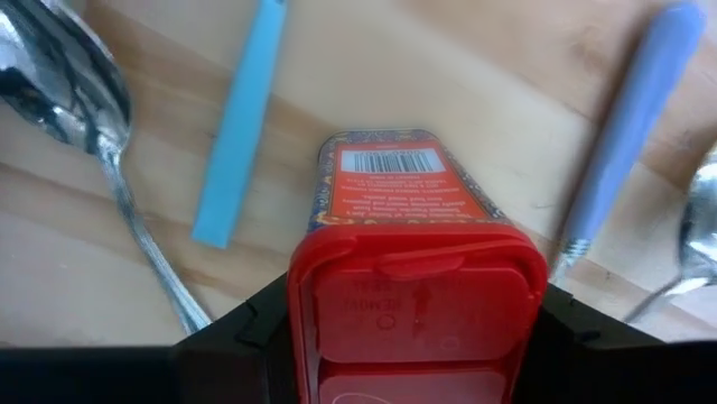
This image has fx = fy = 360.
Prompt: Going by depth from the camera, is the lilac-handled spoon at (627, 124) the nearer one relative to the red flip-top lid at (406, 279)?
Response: No.

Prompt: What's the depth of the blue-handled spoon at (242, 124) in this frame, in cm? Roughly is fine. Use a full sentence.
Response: Judging by eye, the blue-handled spoon at (242, 124) is 13 centimeters from the camera.

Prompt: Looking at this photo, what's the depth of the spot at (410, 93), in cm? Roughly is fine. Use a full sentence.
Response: From the lens, the spot at (410, 93) is about 13 centimeters away.

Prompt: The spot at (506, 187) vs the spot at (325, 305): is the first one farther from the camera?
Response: Yes.

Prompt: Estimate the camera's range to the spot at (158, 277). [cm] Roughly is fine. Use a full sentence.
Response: From where the picture was taken, the spot at (158, 277) is about 16 centimeters away.

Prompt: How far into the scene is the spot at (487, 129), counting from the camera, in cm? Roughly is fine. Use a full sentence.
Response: Along the camera's viewing axis, the spot at (487, 129) is 13 centimeters out.

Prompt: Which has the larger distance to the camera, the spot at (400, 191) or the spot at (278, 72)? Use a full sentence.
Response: In this photo, of the spot at (400, 191) and the spot at (278, 72), the more distant one is the spot at (278, 72).

